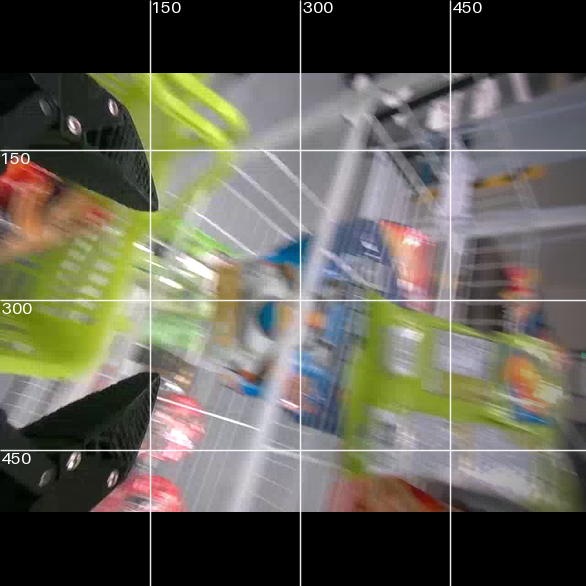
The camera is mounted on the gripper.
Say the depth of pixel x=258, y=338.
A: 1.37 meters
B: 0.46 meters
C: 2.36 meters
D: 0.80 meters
B

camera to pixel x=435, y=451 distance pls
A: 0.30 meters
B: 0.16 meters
A

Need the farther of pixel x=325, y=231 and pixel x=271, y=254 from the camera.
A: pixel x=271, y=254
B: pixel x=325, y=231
A

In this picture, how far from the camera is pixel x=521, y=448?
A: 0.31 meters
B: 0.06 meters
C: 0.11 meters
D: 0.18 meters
A

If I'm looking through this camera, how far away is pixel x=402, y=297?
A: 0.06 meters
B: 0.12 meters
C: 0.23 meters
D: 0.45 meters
D

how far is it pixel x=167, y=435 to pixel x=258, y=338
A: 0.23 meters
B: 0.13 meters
A

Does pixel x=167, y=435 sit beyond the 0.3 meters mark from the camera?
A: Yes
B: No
A

